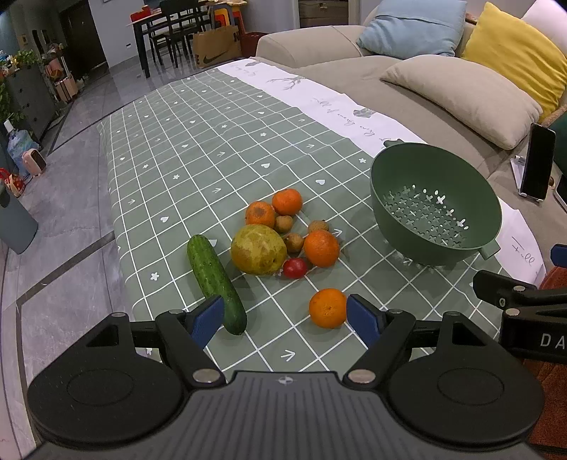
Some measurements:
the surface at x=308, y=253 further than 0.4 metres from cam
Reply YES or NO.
NO
